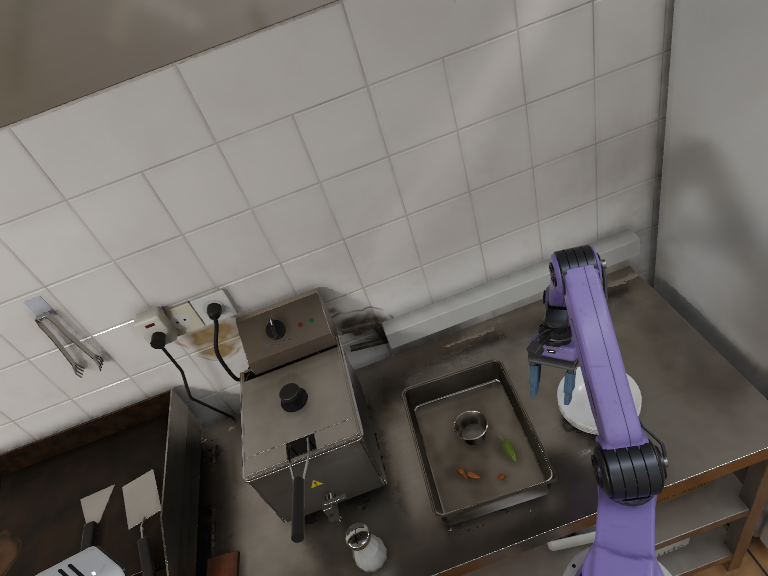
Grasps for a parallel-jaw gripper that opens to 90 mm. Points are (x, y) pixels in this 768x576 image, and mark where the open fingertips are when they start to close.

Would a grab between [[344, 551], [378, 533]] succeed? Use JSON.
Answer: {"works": true}

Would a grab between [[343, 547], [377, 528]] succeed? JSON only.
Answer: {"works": true}

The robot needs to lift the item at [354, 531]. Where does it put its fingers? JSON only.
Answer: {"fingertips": [[347, 553], [375, 529]]}

